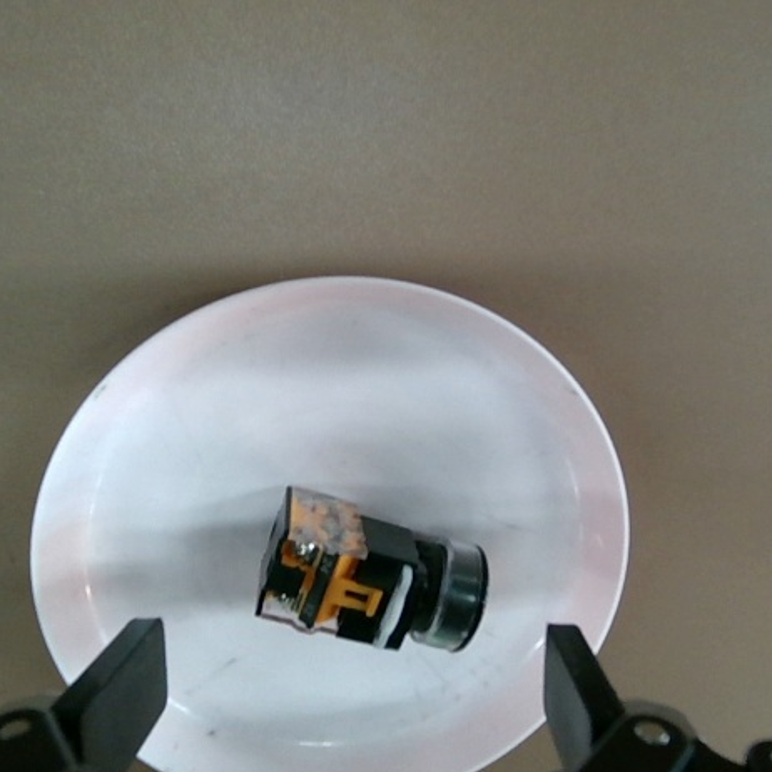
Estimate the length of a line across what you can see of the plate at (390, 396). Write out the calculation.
Physical span ~ 18.5 cm
Edges: (32, 539), (627, 539)
Span in the image = 627 - 32 = 595 px
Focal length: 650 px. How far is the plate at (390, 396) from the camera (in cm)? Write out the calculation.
Distance = focal length * physical span / span in the image = 650 * 18.5 / 595 = 20.2 cm
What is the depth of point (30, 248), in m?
0.18
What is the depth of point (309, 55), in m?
0.18
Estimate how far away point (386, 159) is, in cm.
19.1
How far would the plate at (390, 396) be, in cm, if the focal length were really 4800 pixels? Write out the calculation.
Distance = focal length * physical span / span in the image = 4800 * 18.5 / 595 = 149.2 cm
